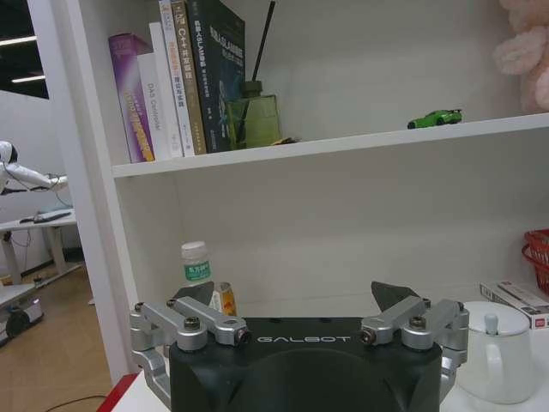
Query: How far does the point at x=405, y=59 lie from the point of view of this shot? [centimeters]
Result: Looks like 66 centimeters.
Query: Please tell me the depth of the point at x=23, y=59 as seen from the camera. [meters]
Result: Estimated at 4.29 meters.
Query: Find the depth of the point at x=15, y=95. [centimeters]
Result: Estimated at 400 centimeters.
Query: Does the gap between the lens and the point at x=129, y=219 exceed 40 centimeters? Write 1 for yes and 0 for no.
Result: 1
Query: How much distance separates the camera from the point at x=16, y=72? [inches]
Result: The depth is 171 inches.
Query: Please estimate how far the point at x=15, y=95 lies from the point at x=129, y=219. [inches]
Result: Somewhere around 185 inches.
